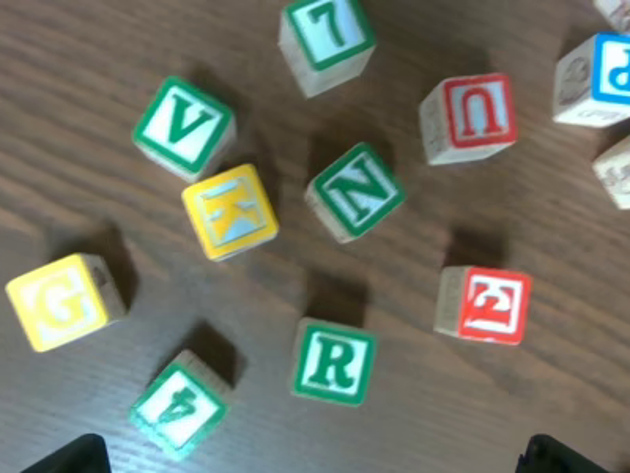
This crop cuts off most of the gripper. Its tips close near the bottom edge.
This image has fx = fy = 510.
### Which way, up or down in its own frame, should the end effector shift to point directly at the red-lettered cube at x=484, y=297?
down

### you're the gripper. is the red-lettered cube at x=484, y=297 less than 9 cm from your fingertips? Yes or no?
no

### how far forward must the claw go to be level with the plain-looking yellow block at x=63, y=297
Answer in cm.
10.4 cm

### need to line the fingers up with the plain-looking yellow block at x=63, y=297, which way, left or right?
left

